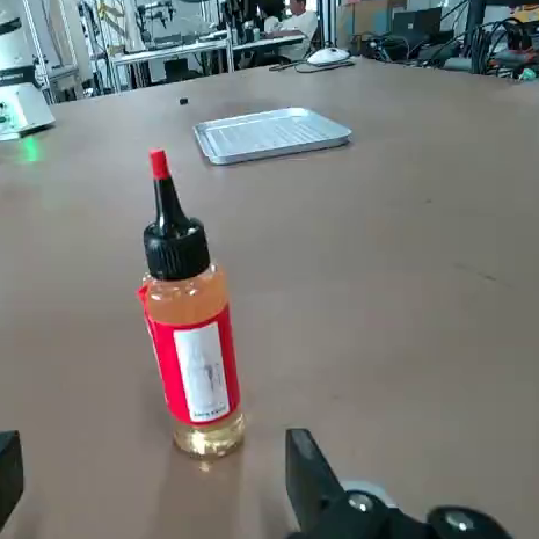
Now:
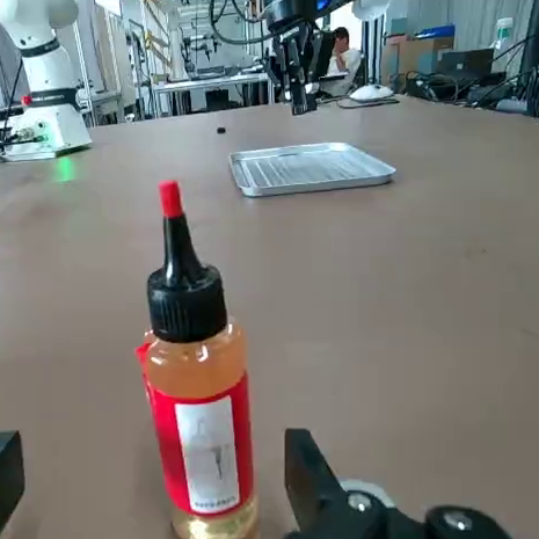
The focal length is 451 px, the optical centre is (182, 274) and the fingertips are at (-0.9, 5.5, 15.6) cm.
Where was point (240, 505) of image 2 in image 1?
[230, 414]
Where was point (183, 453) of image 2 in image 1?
[182, 372]
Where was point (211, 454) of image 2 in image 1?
[204, 372]
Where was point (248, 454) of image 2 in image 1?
[234, 370]
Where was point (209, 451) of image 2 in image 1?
[203, 369]
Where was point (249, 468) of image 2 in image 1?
[235, 383]
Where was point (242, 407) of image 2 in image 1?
[227, 331]
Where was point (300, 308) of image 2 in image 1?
[270, 261]
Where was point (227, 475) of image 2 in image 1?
[218, 389]
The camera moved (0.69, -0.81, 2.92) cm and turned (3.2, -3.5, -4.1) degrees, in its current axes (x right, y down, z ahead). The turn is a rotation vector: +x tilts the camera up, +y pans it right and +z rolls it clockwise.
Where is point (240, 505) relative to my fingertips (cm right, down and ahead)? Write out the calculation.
In image 1: (230, 414)
Lens distortion: small
Corrected for the turn = (230, 414) rotated by (-3.2, 3.5, 4.1) degrees = (248, 448)
Shift in y = 448 - 505 = -57 px
Pixels from centre = 448 - 274 = 174 px
Depth = (focal length * move down - pixels from centre * move ahead) / shift = (451 * (-0.81) - 174 * 2.92) / (-57) = (-365.31 - 508.08) / (-57) = -873.39 / (-57) = 15.3 cm
Right of the camera = (x - centre x) * depth / focal length = (240 - 182) * 15.3 / 451 = 2.0 cm
Down from the camera = (y - centre y) * depth / focal length = (505 - 274) * 15.3 / 451 = 7.8 cm
From the fingertips = (right, down, depth) - fingertips = (2.0, 7.8, 15.3) - (-0.9, 5.5, 15.6) = (2.9, 2.3, -0.3) cm
Between the fingers? no
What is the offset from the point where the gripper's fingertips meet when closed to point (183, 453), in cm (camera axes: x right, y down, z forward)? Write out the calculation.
In image 1: (182, 372)
Lens distortion: small
Corrected for the turn = (182, 372) rotated by (-3.2, 3.5, 4.1) degrees = (202, 400)
Shift in y = 400 - 453 = -53 px
Pixels from centre = 400 - 274 = 126 px
Depth = (focal length * move down - pixels from centre * move ahead) / shift = (451 * (-0.81) - 126 * 2.92) / (-53) = (-365.31 - 367.92) / (-53) = -733.23 / (-53) = 13.8 cm
Right of the camera = (x - centre x) * depth / focal length = (183 - 182) * 13.8 / 451 = 0.0 cm
Down from the camera = (y - centre y) * depth / focal length = (453 - 274) * 13.8 / 451 = 5.5 cm
From the fingertips = (right, down, depth) - fingertips = (0.0, 5.5, 13.8) - (-0.9, 5.5, 15.6) = (0.9, 0.0, -1.8) cm
Between the fingers? yes
